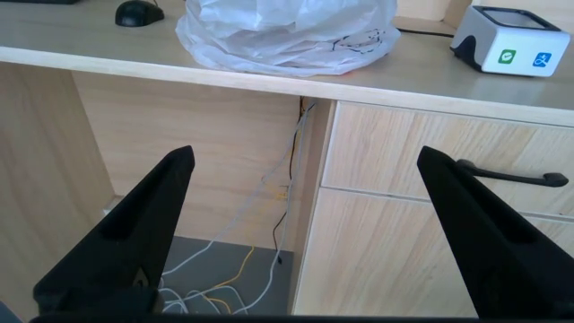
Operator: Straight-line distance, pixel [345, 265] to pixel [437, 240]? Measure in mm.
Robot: Roughly 151 mm
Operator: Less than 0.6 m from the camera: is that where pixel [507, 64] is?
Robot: Yes
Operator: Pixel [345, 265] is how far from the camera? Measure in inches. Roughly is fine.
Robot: Roughly 19 in
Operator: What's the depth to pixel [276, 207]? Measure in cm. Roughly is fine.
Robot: Roughly 109 cm
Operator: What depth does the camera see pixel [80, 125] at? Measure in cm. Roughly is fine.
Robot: Roughly 94 cm
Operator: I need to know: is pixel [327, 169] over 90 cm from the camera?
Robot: No
